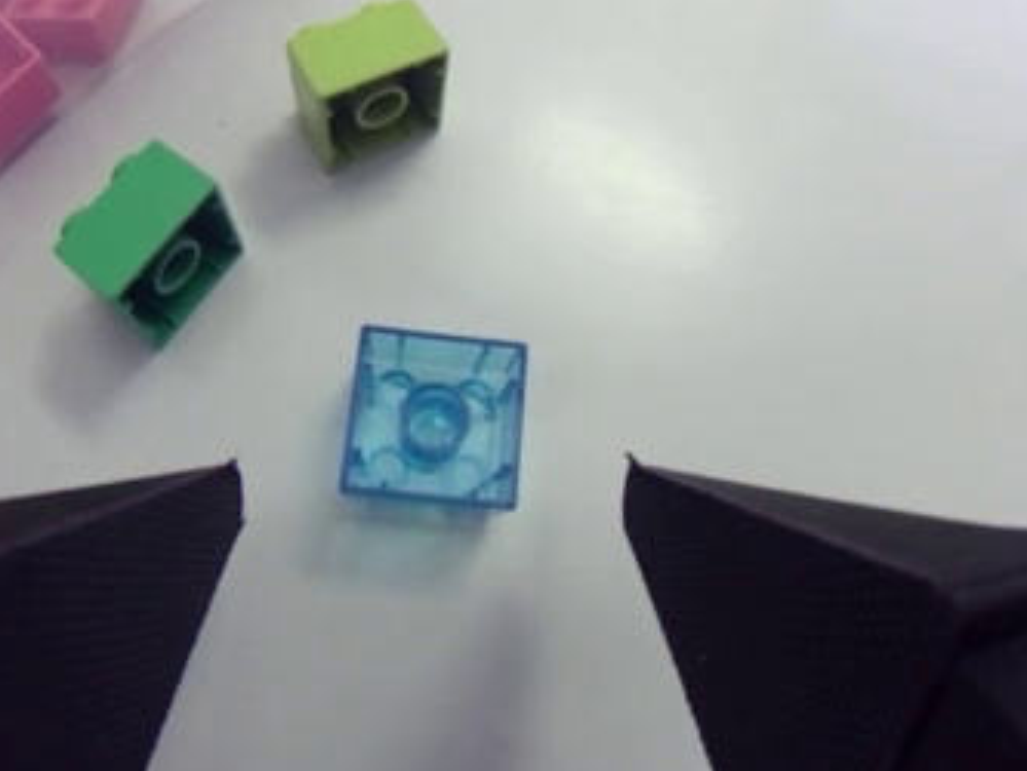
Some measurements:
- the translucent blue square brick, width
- 31mm.
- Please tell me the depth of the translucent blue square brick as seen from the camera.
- 130mm.
